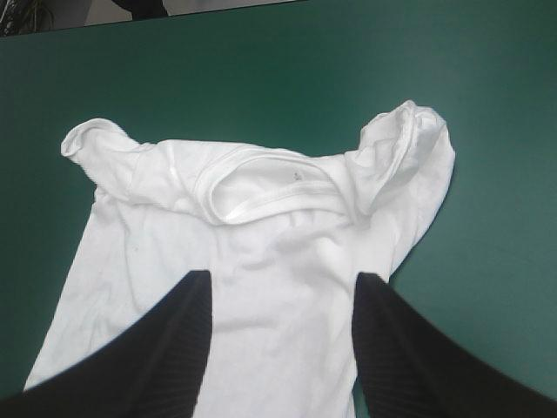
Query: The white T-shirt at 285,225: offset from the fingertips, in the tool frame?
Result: right by 5 millimeters; down by 104 millimeters; forward by 265 millimeters
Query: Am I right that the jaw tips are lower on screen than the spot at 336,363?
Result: no
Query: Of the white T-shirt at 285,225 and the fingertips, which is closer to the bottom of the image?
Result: the fingertips
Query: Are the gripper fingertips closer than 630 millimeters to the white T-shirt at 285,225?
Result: yes
